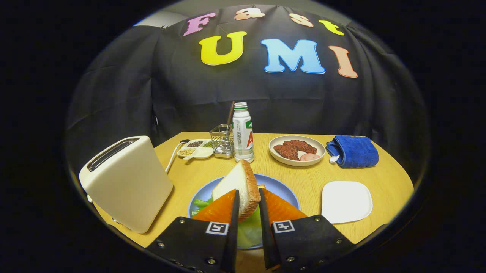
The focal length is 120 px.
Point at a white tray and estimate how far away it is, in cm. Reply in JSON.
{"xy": [203, 152], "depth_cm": 43.0}
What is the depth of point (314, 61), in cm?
48.0
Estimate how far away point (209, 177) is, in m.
0.305
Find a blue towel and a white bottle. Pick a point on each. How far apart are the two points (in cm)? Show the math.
Blue towel: pixel (343, 145), depth ~ 30.9 cm
White bottle: pixel (242, 118), depth ~ 32.9 cm
Offset across the image ~ 34.4 cm
Depth offset = 32.9 - 30.9 = 2.0 cm
Distance = sqrt(offset across the image**2 + depth offset**2) = sqrt(34.4**2 + 2.0**2) = 34.5 cm
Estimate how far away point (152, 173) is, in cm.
17.7
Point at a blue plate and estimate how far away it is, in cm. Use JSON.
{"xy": [274, 185], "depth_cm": 23.9}
